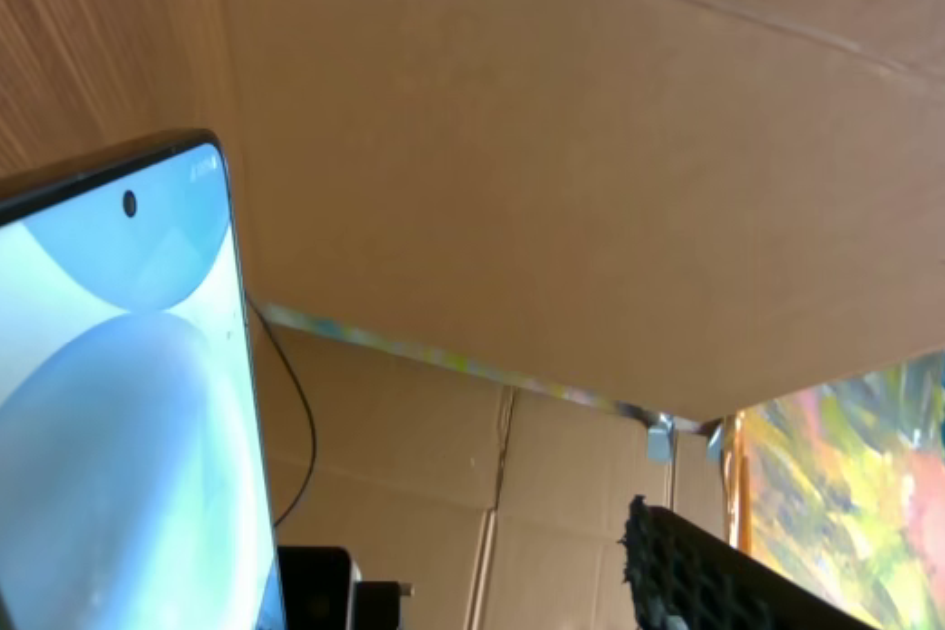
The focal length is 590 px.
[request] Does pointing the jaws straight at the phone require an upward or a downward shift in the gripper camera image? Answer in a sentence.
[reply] Go up.
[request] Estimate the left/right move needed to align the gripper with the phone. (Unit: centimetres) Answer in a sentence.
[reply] It comes to 3.3 centimetres left.
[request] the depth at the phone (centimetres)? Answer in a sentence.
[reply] It's 5.5 centimetres away.
